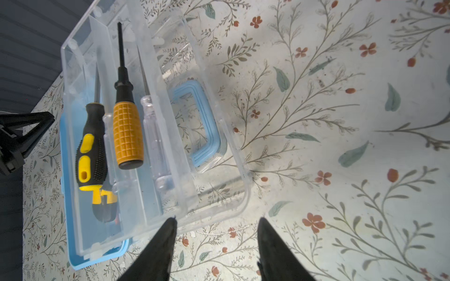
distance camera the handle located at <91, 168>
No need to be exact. about 16 centimeters
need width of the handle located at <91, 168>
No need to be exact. about 3 centimeters
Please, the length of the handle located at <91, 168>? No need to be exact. about 9 centimeters
